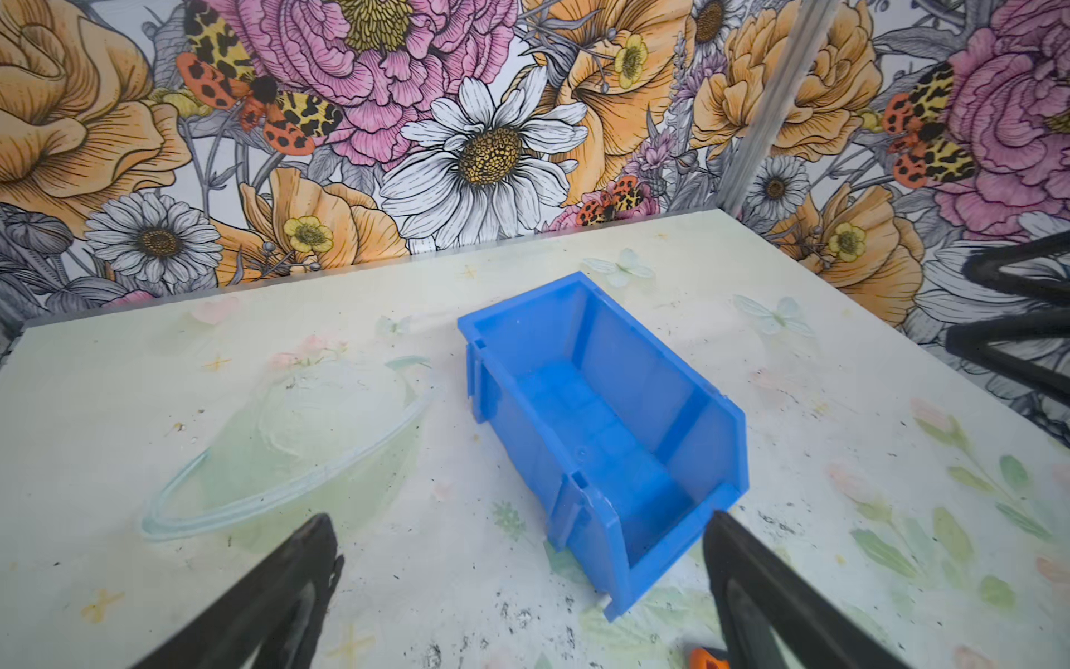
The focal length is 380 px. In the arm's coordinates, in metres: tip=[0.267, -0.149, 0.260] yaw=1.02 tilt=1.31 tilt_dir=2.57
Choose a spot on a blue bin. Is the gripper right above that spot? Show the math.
Blue bin: at (622, 435)
Where the gripper would land: below the image
Offset right in the image ≈ 0.131 m
Offset up in the image ≈ 0.187 m
Image right, in the arm's axes = (cos(yaw), sin(yaw)) = (cos(1.02), sin(1.02)) = (0.523, 0.852)
Image up, in the arm's axes = (-sin(yaw), cos(yaw)) = (-0.852, 0.523)
Move = offset right × image right + offset up × image up = 0.131 × (0.523, 0.852) + 0.187 × (-0.852, 0.523) = (-0.091, 0.209) m
New position = tip + move = (0.267, -0.149) + (-0.091, 0.209) = (0.176, 0.060) m
Length of the move = √((-0.091)² + 0.209²) = 0.228 m
Lined up (within 0.02 m)? 0.228 ≥ 0.02, so no
